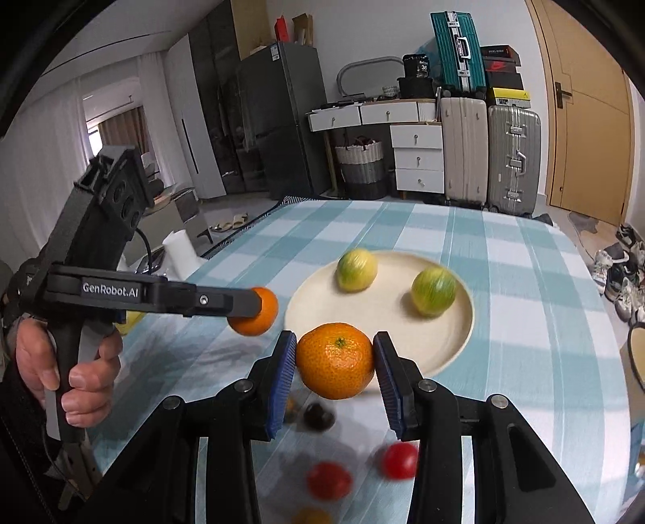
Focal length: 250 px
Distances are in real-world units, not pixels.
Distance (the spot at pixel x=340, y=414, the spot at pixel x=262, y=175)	2.58 m
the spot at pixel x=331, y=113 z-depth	1.57 m
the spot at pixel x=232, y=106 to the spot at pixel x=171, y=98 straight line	1.35 m
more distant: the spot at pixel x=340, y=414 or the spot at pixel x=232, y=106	the spot at pixel x=232, y=106
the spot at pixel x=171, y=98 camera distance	2.13 m
